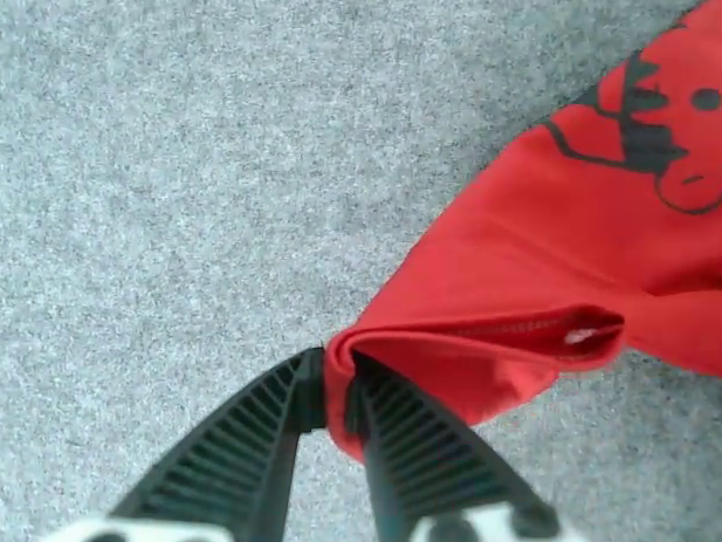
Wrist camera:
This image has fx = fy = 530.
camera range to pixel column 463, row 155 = 10 in
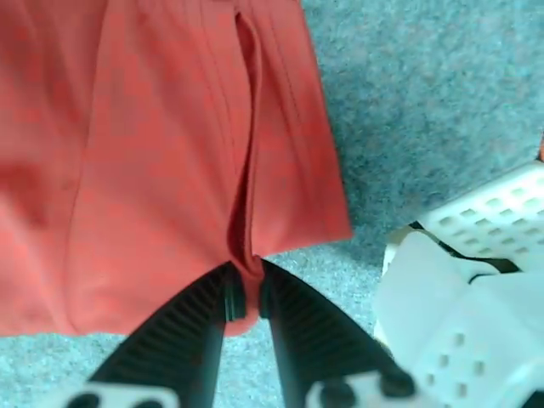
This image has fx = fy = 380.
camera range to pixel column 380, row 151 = 7 in
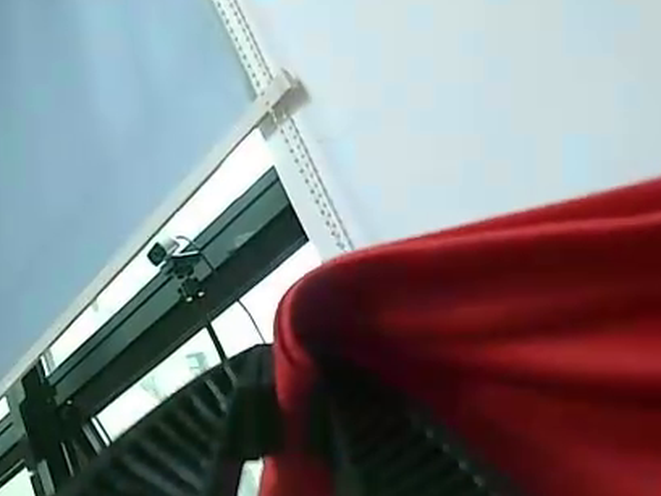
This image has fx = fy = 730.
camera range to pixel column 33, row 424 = 48 in
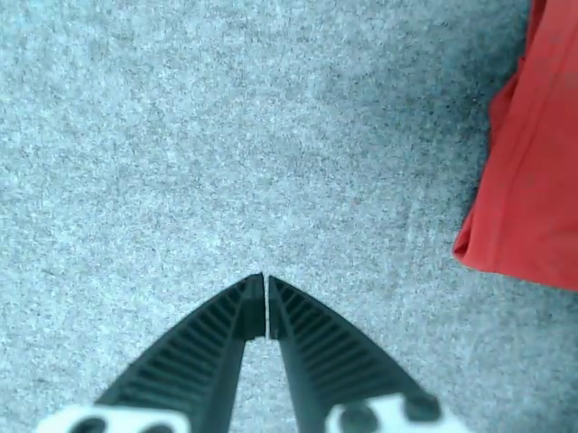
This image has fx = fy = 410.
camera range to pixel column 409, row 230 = 9 in
